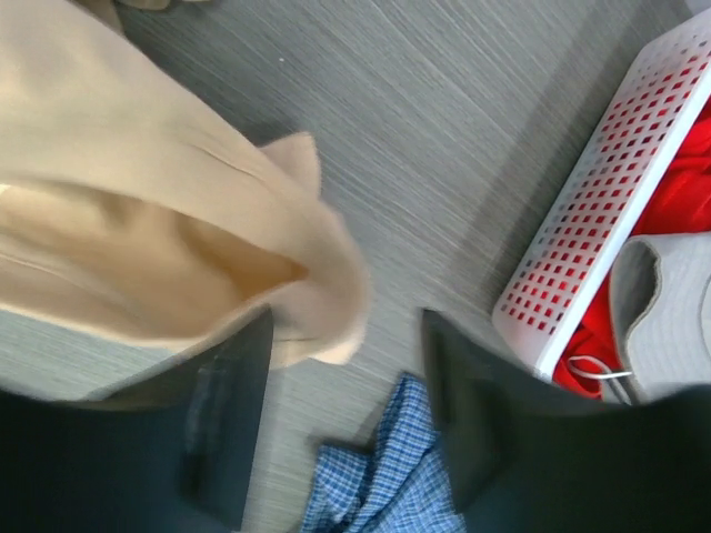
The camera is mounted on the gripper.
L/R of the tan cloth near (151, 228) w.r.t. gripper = Left
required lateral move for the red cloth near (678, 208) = Right
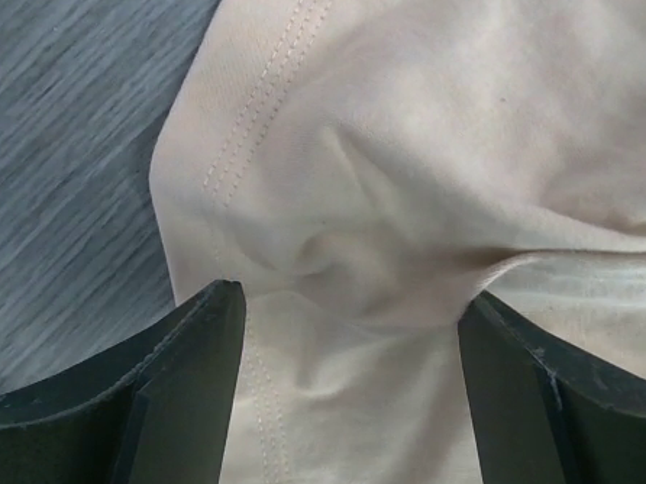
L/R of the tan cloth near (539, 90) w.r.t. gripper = Right
